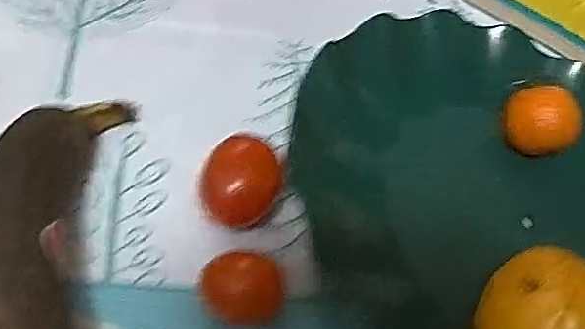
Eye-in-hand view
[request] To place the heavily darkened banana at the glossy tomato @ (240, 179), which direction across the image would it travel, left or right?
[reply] Right.
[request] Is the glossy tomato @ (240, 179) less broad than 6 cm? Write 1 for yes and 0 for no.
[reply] 1
